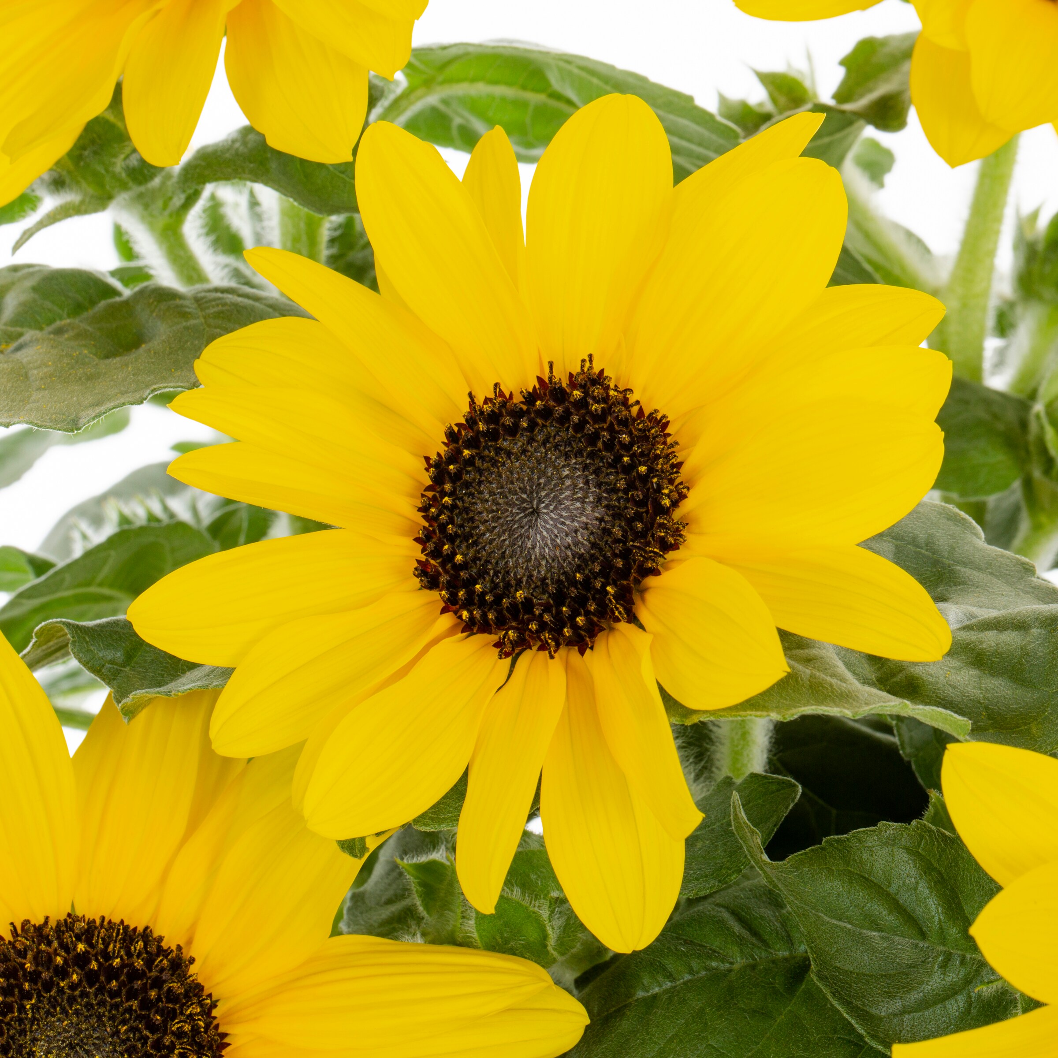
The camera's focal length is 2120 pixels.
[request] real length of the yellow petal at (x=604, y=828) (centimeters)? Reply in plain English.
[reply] Based on the photo, the length of the yellow petal at (x=604, y=828) is estimated at 3.6 cm.
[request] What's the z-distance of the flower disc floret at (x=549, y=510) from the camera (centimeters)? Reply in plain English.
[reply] In this image, the depth of the flower disc floret at (x=549, y=510) is roughly 26.8 cm.
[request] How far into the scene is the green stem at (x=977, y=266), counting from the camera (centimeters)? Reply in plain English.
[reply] In this image, the depth of the green stem at (x=977, y=266) is roughly 33.6 cm.
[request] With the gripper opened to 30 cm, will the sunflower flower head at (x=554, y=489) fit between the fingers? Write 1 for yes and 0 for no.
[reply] 1
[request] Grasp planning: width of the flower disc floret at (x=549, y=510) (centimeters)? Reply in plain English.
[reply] The flower disc floret at (x=549, y=510) is approximately 3.7 cm in width.
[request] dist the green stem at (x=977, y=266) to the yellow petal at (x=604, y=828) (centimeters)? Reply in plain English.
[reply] The direct distance between the green stem at (x=977, y=266) and the yellow petal at (x=604, y=828) works out to 12.9 cm.
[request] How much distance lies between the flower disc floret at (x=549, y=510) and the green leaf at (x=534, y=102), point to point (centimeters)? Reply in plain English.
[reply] A straight line from the flower disc floret at (x=549, y=510) to the green leaf at (x=534, y=102) would be 10.4 cm long.
